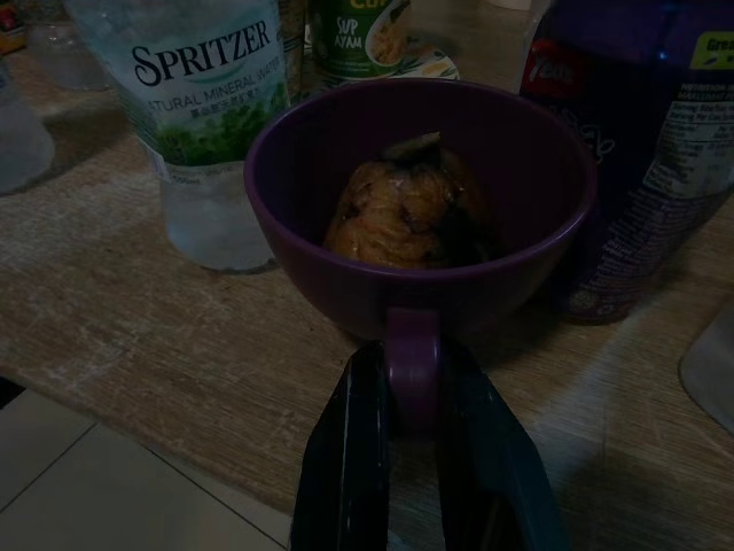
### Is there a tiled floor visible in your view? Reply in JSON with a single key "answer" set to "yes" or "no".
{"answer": "yes"}

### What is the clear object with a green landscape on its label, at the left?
A bottle of mineral water

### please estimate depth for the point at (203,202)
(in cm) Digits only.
17.7

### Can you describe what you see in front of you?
I'm looking at a dim wooden-topped table crowded with food and drink containers, with a tiled floor below its edge. My gripper is at the handle of a rounded container that has a brown, wrinkled item inside. Around it are a clear water bottle, a dark purple package and a green container with food pictured on it.

